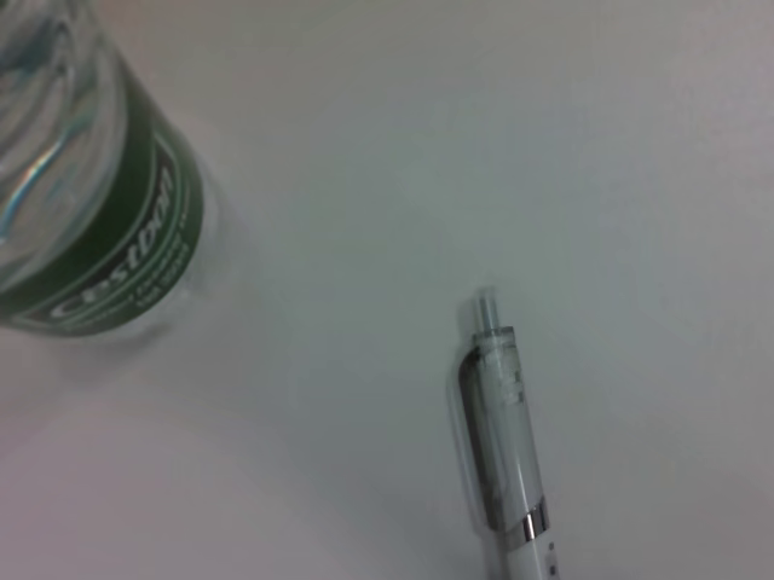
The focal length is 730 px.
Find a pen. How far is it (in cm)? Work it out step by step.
Position in the image: (492, 393)
Edges: (471, 444), (531, 432)
Size in the image = √((531 - 471)² + (444 - 432)²) = 61 px
Real size ≈ 1.5 cm
Depth = focal length · real size / size in the image = 730 · 1.5 / 61 = 18.0 cm
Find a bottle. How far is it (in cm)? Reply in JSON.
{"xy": [111, 210], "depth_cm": 12.7}
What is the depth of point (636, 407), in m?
0.192
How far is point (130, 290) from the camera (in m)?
0.151
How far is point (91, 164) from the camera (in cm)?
11.7
